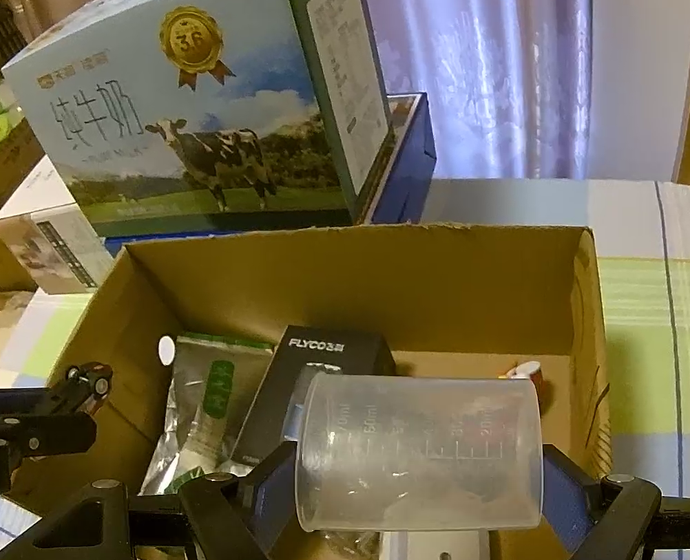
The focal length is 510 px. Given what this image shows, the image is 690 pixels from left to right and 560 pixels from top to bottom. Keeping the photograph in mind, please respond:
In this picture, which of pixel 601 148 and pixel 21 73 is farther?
pixel 601 148

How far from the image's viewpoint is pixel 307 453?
0.418 feet

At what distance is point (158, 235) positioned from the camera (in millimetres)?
442

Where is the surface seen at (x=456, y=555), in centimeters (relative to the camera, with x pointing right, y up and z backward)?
(5.9, -15.2, -25.1)

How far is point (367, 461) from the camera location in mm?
124

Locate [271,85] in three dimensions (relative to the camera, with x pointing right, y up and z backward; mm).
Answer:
(-47, 119, -300)

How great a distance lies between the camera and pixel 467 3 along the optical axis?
110.8 cm

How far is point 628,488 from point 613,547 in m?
0.023

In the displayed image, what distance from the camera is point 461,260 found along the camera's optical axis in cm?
30.8

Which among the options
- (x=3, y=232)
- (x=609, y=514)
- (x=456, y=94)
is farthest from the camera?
(x=456, y=94)

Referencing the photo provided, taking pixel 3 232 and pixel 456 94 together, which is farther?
pixel 456 94

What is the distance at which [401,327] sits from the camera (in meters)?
0.373

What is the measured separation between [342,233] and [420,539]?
18.5 centimetres

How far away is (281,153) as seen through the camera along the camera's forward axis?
338mm

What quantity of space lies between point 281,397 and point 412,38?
1150mm

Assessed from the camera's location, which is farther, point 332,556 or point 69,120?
point 69,120

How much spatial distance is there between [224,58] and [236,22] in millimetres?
27

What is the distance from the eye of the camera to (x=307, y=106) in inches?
11.99

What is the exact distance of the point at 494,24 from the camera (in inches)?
44.15

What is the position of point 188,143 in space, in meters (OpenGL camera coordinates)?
(-0.115, 0.099, -0.353)

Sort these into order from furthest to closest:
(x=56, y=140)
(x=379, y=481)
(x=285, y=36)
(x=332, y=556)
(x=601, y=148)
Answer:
(x=601, y=148) → (x=56, y=140) → (x=332, y=556) → (x=285, y=36) → (x=379, y=481)

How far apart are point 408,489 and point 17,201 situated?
58.4 centimetres

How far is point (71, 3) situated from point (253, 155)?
5.131 ft
